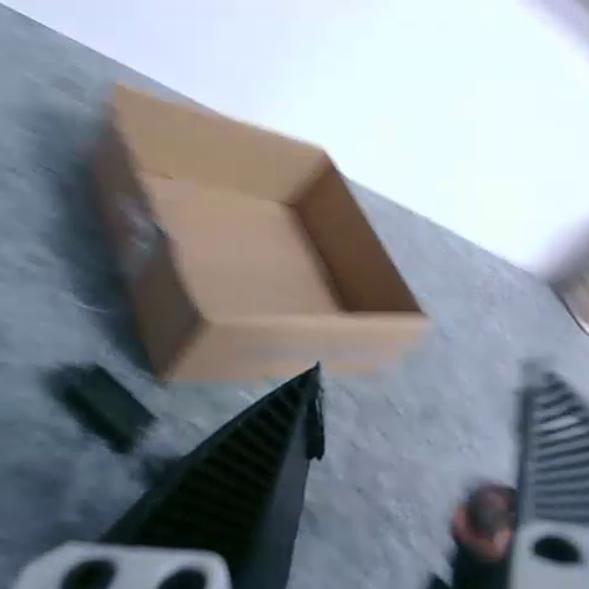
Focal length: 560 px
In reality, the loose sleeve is 1.9 centimeters wide.
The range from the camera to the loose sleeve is 21.5 centimeters.
